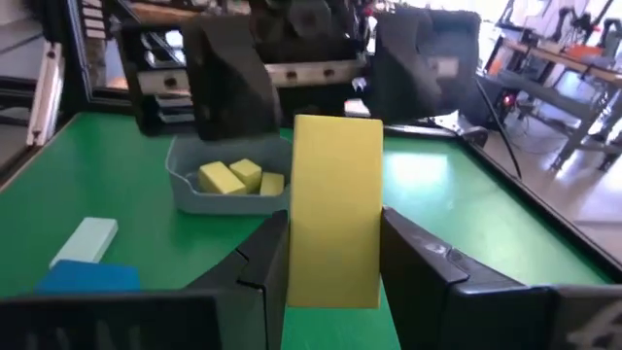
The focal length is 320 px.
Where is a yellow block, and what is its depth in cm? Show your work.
Position in the image: (335, 205)
Edge pixels: (333, 306), (337, 117)
Size in the image = sqrt((337 - 333)^2 + (306 - 117)^2) = 189 px
Real size: about 5.9 cm
Distance = focal length * real size / size in the image = 320 * 5.9 / 189 = 10.0 cm
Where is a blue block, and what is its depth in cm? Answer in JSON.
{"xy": [76, 277], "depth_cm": 23.7}
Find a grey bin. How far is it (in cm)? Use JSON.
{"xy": [192, 152], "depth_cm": 39.5}
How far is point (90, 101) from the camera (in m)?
0.505
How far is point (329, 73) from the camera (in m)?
0.159
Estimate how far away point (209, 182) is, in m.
0.369
